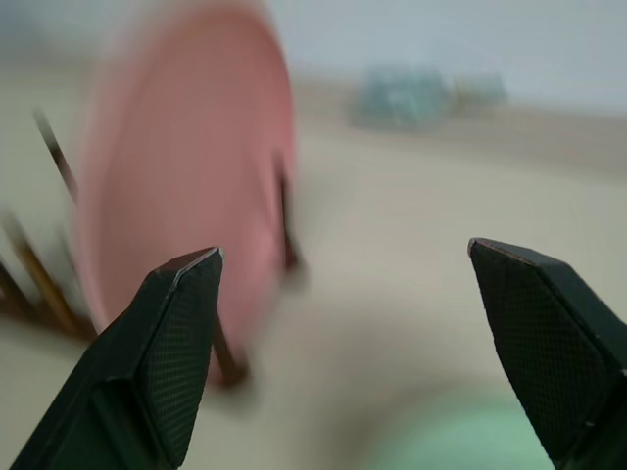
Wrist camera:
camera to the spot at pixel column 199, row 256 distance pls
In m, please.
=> Its depth is about 0.09 meters.
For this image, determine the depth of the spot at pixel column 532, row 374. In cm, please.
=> Depth: 8 centimeters.
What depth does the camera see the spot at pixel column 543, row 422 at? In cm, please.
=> Its depth is about 7 centimeters.
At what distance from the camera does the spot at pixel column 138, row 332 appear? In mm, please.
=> 63 millimeters, roughly.
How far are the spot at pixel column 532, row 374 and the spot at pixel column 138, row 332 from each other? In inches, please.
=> Roughly 3 inches.
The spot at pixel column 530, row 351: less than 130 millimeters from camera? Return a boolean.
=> True
